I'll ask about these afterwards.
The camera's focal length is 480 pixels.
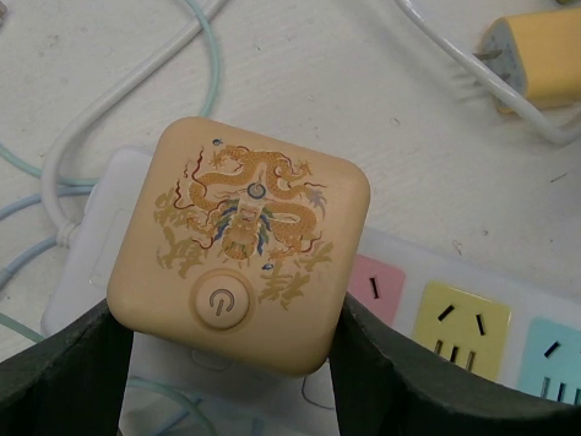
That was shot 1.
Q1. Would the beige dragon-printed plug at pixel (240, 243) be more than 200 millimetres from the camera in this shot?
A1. no

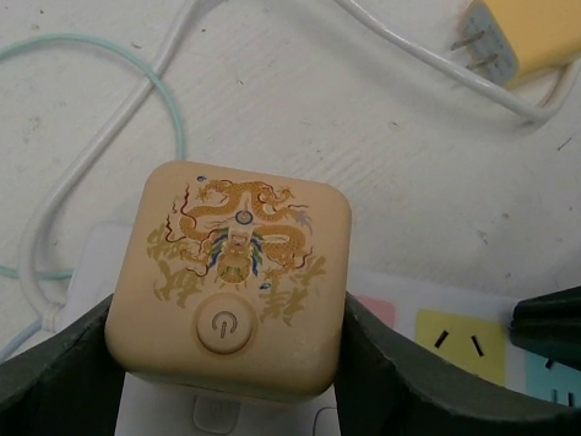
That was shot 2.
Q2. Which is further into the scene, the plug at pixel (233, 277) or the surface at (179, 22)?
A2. The farther one is the surface at (179, 22).

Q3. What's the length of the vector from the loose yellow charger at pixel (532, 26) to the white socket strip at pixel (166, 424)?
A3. approx 220 millimetres

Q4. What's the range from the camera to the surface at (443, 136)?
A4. About 230 millimetres.

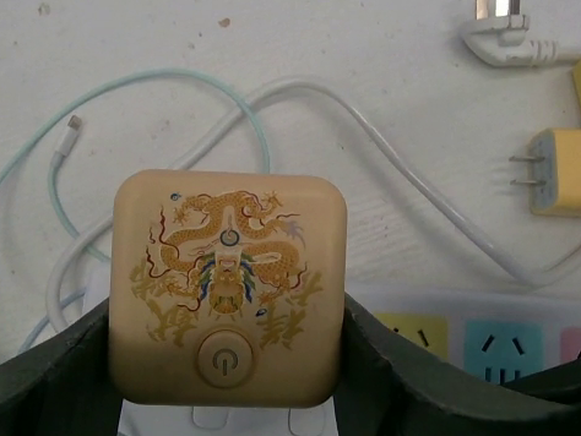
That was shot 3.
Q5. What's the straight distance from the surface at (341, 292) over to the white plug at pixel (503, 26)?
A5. Around 203 millimetres, point to point.

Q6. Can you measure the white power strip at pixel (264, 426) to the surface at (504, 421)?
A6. It comes to 168 millimetres.

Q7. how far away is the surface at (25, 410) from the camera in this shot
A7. 69 millimetres, roughly.

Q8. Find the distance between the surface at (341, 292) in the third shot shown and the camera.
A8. Somewhere near 116 millimetres.

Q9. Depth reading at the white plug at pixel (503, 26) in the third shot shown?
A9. 251 millimetres from the camera.

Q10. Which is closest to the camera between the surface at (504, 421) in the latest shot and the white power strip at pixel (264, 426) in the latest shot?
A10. That would be the surface at (504, 421) in the latest shot.

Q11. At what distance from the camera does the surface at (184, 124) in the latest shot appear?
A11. Maybe 259 millimetres.

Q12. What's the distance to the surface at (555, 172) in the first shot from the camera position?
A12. Estimated at 235 millimetres.

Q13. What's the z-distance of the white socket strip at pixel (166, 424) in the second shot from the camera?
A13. I'd estimate 158 millimetres.

